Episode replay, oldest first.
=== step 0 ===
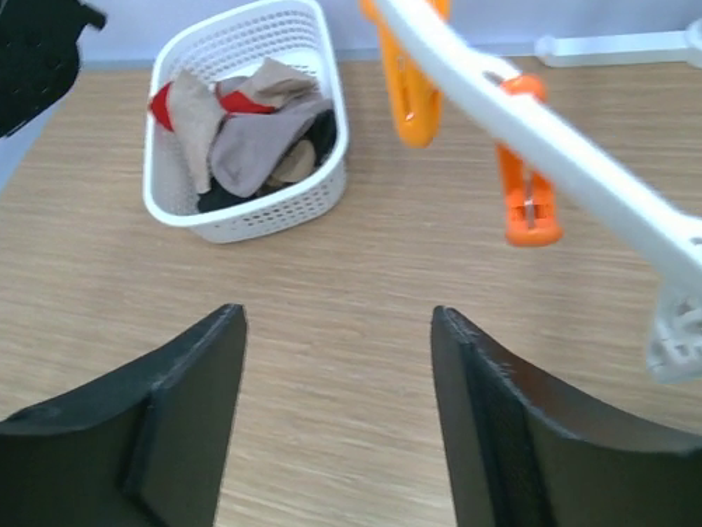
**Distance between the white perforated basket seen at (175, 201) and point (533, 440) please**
63.0 cm

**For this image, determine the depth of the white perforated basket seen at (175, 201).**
64.9 cm

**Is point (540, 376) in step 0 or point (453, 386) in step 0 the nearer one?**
point (540, 376) in step 0

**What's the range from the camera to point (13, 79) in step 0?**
26.2 cm

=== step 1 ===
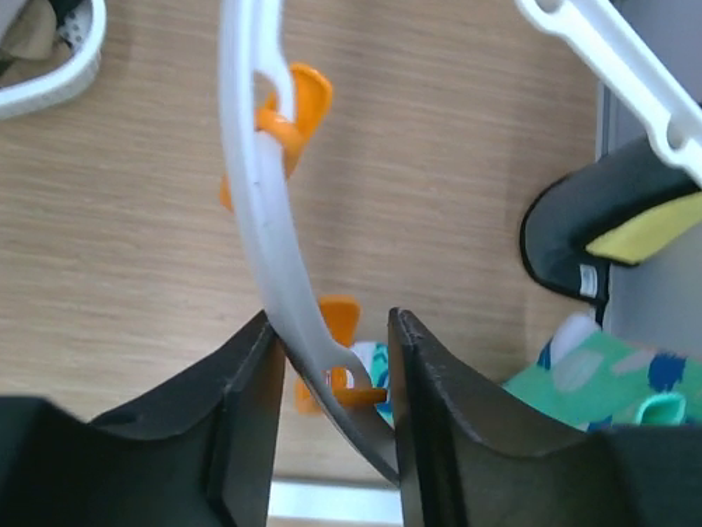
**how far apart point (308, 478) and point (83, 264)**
29.3 cm

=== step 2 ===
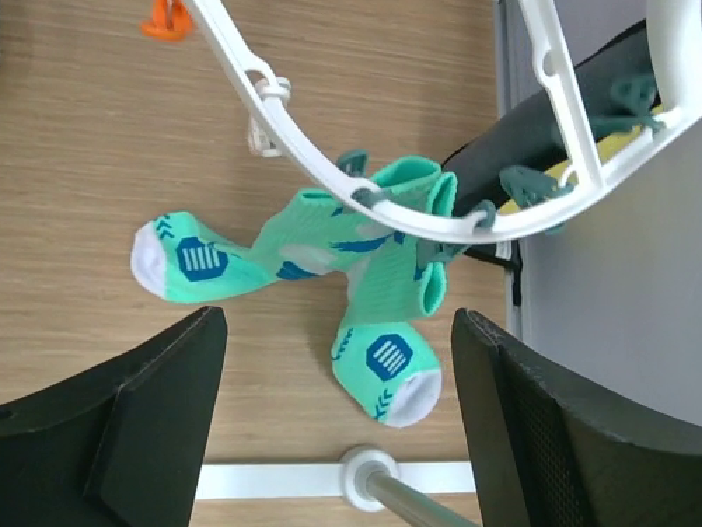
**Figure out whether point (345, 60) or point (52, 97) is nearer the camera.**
point (52, 97)

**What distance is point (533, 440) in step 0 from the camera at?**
7.1 cm

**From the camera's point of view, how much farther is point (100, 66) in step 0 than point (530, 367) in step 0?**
81.9 cm

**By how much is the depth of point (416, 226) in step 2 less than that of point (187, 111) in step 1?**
30.6 cm

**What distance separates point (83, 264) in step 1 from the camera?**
50.8 cm

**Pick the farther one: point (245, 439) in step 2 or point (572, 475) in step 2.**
point (245, 439) in step 2

